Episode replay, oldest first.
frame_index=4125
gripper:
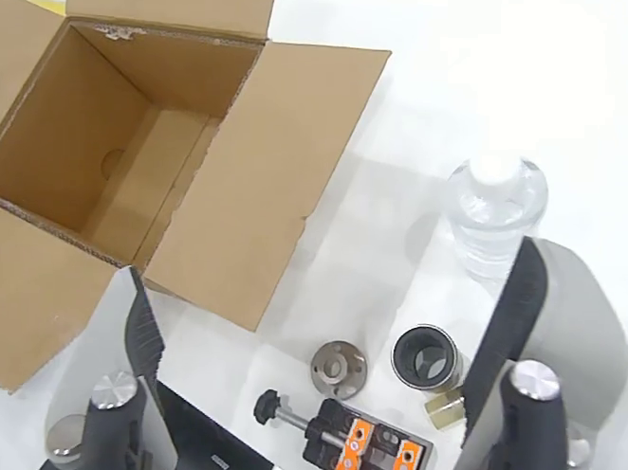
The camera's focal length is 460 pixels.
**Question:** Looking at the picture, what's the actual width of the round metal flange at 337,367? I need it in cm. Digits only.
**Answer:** 5.4

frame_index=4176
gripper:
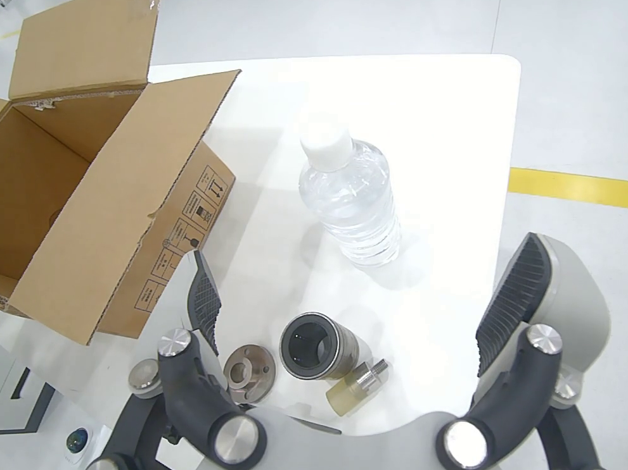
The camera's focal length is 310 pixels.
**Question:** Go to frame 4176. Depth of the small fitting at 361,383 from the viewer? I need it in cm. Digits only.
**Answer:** 25.7

